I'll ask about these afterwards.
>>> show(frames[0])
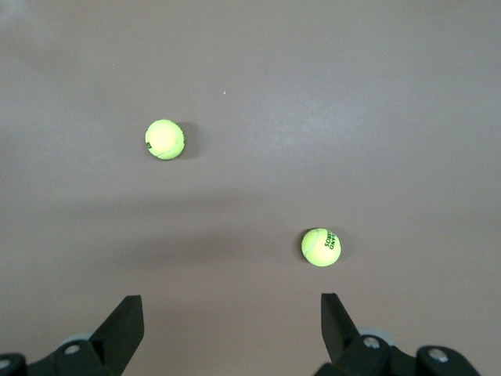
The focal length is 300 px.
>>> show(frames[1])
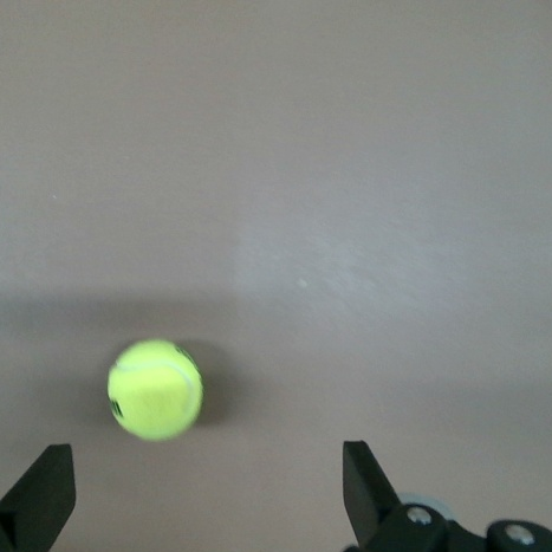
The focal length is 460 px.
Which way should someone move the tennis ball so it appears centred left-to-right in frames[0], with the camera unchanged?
right
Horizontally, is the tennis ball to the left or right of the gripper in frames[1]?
left
